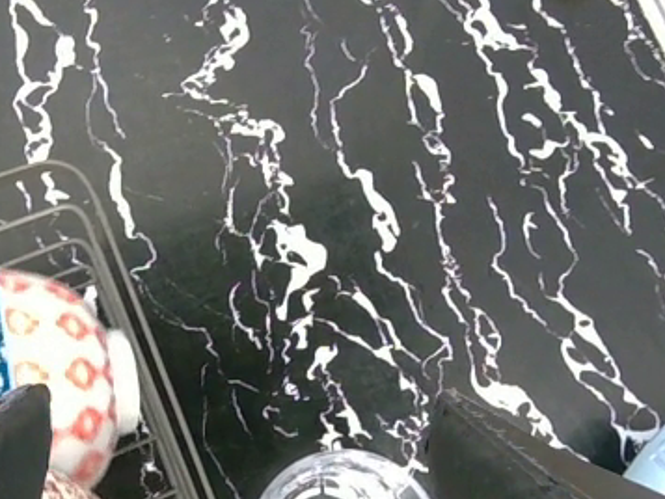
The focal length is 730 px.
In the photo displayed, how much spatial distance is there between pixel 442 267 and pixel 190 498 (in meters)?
0.19

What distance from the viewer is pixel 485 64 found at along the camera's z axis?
1.564 feet

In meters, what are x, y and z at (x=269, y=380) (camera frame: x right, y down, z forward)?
(-0.036, 0.074, 0.405)

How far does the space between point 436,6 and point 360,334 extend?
8.54 inches

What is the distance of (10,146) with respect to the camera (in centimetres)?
42.6

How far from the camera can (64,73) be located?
0.44 meters

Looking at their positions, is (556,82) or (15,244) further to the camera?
(556,82)

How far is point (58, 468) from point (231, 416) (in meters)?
0.14

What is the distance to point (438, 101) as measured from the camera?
466 mm

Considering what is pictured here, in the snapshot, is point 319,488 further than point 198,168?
No

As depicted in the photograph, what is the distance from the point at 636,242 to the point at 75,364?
333 millimetres

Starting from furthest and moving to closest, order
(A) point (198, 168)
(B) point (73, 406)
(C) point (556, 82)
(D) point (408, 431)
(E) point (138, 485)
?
(C) point (556, 82)
(A) point (198, 168)
(D) point (408, 431)
(E) point (138, 485)
(B) point (73, 406)

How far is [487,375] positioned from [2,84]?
33.8 cm

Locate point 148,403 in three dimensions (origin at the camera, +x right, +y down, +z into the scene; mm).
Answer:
(-102, 85, 392)

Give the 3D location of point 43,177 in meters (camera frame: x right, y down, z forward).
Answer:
(-0.173, -0.043, 0.424)

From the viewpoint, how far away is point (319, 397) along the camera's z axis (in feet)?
1.33

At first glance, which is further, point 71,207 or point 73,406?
point 71,207

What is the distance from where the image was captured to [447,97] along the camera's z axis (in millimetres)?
468

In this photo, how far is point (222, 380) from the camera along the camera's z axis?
40.2 cm

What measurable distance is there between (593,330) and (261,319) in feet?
0.62

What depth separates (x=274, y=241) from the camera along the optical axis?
0.43 meters

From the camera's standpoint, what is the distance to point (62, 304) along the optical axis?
0.956 feet

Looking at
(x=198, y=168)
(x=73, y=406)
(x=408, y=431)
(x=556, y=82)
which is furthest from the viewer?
(x=556, y=82)
